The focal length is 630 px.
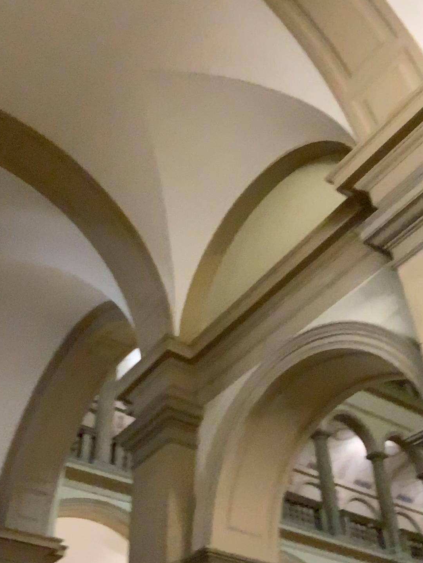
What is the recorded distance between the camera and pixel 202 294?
4.92 m

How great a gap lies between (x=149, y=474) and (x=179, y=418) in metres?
0.45

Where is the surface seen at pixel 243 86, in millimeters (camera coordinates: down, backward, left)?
(-1381, -4565, -227)

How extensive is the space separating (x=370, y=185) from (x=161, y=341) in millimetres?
2099

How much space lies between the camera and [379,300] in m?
3.45

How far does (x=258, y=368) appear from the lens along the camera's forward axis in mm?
4107

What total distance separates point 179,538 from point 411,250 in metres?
2.28

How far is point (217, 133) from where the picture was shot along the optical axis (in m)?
5.05

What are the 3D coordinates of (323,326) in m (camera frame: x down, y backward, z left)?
(0.27, -3.73, -0.66)

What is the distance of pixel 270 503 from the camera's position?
163 inches

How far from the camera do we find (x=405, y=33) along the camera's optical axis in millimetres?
3753

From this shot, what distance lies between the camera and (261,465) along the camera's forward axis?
416 centimetres

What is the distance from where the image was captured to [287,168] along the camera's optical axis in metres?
4.91

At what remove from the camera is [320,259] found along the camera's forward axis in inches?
159

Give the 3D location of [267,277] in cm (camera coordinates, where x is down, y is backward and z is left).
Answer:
(-3, -423, -37)

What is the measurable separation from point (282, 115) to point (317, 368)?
177 cm
